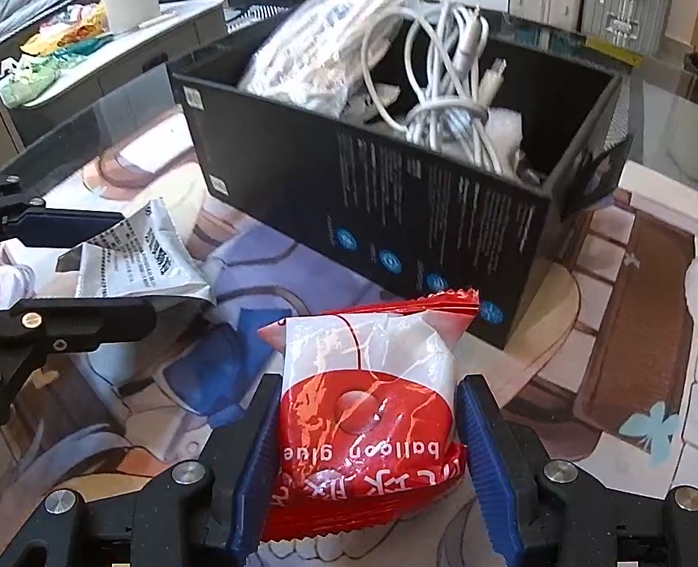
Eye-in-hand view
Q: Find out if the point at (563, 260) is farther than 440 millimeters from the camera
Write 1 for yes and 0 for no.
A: 0
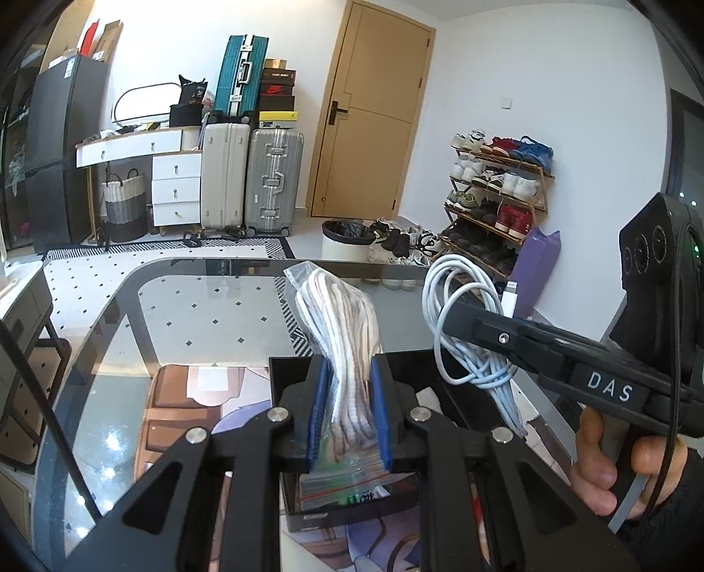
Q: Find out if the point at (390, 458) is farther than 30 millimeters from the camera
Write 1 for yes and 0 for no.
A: 1
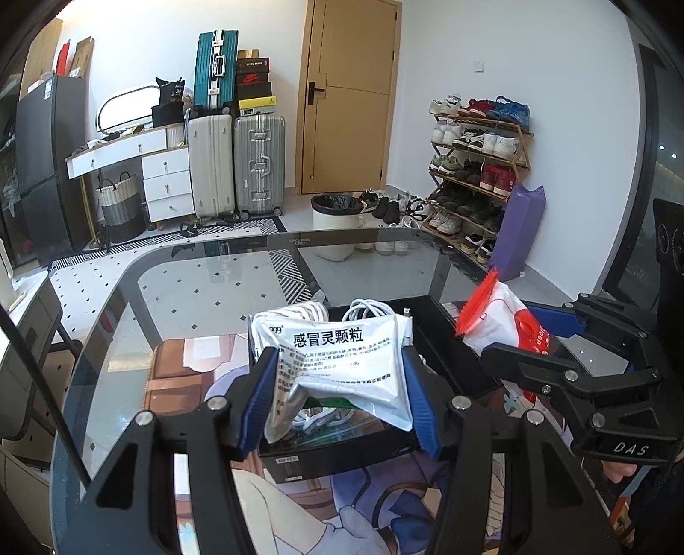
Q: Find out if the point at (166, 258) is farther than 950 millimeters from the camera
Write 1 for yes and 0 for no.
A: 0
